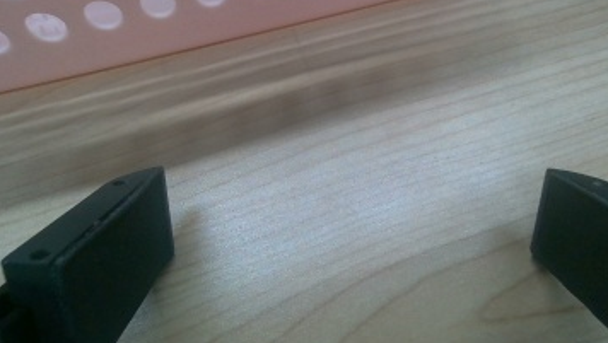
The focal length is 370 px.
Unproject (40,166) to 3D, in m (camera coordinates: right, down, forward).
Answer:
(-0.102, -0.002, 0.146)

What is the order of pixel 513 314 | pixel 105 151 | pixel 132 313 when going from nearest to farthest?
pixel 132 313, pixel 513 314, pixel 105 151

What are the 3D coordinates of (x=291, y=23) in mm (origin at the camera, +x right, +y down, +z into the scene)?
(-6, -70, 172)

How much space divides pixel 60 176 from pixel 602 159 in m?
0.210

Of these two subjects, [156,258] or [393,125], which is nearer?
[156,258]

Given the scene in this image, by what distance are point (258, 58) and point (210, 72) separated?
0.072ft

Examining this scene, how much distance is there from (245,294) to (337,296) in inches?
1.19

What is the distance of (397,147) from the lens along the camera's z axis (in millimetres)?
145

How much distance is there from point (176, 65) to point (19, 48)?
5.7cm

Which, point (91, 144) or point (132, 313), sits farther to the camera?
point (91, 144)

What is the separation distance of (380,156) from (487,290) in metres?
0.059

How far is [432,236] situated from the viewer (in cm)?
12.9

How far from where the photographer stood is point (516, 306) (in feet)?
0.389

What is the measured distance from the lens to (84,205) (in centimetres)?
7.6

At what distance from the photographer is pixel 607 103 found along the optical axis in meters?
0.151

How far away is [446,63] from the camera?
0.532 ft

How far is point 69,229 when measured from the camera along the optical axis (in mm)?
68

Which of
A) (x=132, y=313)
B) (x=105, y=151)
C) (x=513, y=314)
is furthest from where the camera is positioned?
(x=105, y=151)

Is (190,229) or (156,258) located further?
(190,229)

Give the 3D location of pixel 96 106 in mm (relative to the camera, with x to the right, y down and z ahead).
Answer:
(-87, -27, 157)

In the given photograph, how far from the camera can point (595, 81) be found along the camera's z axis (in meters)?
0.156

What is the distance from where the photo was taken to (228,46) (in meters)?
0.169

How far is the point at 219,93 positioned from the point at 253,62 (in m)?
0.022
